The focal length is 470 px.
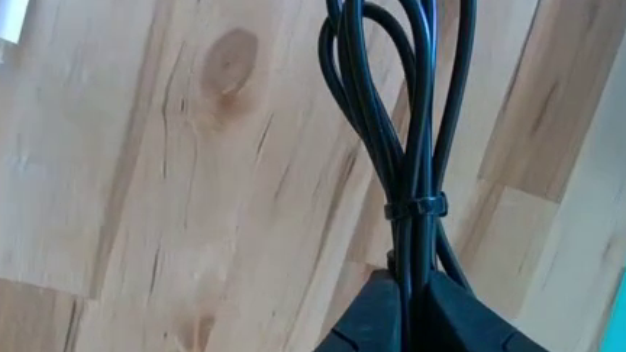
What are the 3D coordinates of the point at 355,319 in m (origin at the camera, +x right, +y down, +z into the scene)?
(0.007, 0.024, 0.077)

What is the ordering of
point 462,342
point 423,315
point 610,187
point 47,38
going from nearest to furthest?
point 462,342 → point 423,315 → point 47,38 → point 610,187

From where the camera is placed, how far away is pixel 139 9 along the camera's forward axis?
0.183 meters

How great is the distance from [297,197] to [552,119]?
0.385ft

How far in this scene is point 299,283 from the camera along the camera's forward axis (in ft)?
0.649

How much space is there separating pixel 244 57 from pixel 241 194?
0.175 ft

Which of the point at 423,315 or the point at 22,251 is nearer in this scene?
the point at 423,315

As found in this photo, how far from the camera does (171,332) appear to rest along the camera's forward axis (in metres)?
0.196

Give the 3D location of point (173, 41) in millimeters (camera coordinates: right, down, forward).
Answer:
(-51, -49, 185)

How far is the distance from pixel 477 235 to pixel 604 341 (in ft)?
0.298

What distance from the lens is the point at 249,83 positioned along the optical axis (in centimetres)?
18.8

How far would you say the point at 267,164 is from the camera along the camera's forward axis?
0.192 meters

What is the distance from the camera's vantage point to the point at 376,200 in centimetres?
19.7

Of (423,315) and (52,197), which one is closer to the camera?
(423,315)

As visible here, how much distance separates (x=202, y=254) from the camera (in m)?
0.194

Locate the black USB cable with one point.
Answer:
(396,107)

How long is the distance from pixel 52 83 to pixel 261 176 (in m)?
0.081

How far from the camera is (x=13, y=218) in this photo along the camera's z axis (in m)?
0.187
